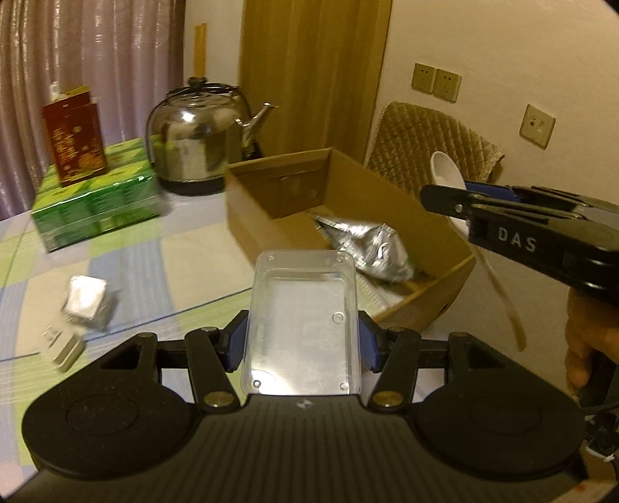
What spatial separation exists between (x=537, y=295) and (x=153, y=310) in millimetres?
889

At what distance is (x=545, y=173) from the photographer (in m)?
0.506

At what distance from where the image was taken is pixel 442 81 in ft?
2.189

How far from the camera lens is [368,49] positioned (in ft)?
2.457

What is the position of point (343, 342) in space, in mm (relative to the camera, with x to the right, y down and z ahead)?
(17, 43, 128)

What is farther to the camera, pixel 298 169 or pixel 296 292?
pixel 298 169

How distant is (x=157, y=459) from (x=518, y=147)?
815 mm

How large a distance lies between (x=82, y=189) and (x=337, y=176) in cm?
48.1

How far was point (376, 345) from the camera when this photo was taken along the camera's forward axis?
0.106m

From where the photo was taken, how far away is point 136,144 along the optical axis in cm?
55.9

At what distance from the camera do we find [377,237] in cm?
36.4

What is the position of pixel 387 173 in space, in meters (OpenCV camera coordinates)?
(0.262, -0.238, 0.875)

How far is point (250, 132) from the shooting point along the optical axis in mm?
587

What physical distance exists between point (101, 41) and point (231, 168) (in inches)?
48.58

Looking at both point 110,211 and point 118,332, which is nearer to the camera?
point 118,332

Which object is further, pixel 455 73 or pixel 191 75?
pixel 191 75

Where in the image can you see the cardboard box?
(426, 306)

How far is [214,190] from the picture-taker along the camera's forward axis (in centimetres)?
59.1
